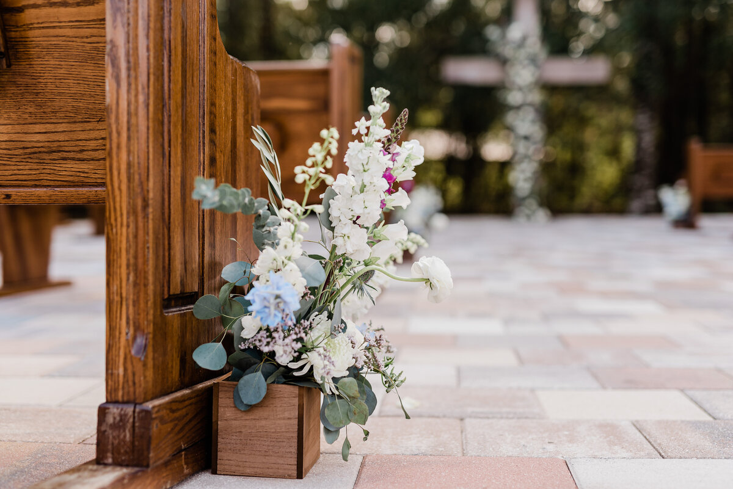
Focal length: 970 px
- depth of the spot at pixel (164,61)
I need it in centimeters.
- 122.8 cm
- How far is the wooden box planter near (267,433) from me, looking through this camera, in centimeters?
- 128.1 cm
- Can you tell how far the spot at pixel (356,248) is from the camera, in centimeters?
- 127.8 cm
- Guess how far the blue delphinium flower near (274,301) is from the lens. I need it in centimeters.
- 118.6 cm
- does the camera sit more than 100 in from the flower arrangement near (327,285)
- No
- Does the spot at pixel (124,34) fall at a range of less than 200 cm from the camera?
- Yes
